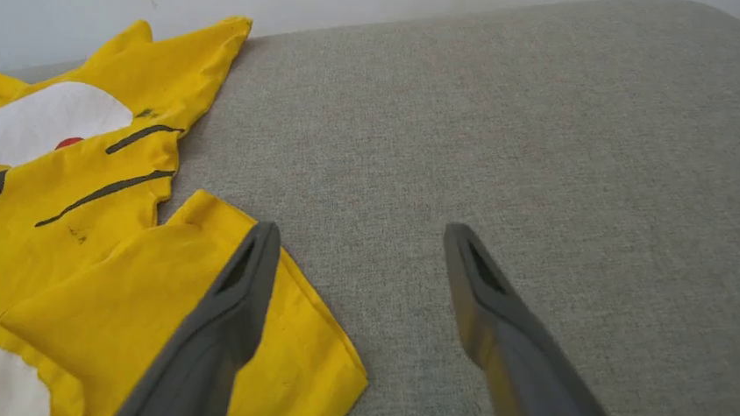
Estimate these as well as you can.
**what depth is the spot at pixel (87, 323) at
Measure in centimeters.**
18.3 cm

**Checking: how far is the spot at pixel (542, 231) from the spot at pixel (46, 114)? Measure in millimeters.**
313 mm

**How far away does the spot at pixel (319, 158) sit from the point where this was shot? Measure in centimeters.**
24.9 cm

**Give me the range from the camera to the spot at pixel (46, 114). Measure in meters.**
0.275 m

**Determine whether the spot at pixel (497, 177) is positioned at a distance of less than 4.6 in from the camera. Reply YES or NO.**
NO

